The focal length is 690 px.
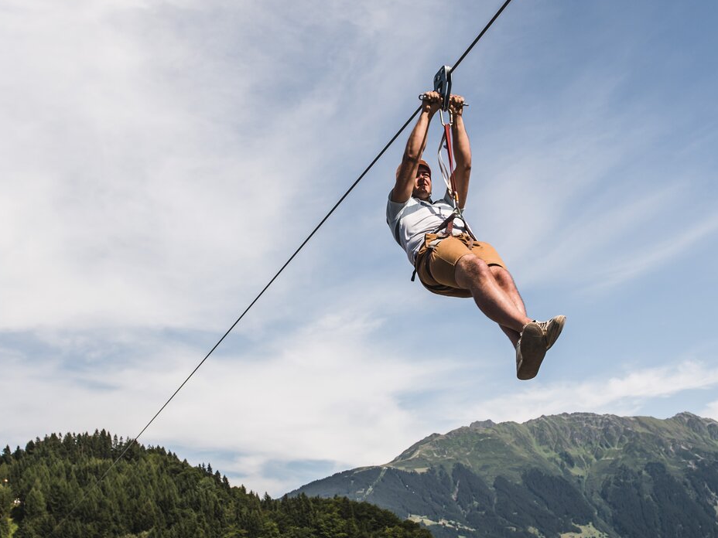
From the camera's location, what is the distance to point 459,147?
6.69m

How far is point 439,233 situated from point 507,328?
44.3 inches

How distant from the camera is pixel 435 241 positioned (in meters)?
6.06

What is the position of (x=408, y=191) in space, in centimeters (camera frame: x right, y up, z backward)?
(45, 72, -641)

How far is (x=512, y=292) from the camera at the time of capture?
5.52m

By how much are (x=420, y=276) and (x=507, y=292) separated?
3.26 ft

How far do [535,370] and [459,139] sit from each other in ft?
8.35

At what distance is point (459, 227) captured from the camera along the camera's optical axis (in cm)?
624

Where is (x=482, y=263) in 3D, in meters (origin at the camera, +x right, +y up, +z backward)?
(0.98, 0.04, -5.52)

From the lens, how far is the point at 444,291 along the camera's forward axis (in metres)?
6.29

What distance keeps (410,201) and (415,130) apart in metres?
0.74

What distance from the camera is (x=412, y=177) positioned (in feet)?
20.7

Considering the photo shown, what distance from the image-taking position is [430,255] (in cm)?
601

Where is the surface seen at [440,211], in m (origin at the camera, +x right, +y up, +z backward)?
(0.78, 0.55, -6.58)

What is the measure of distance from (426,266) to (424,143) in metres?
1.09

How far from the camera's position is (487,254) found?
585cm

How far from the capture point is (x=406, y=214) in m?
6.54

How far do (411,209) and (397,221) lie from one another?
0.18 meters
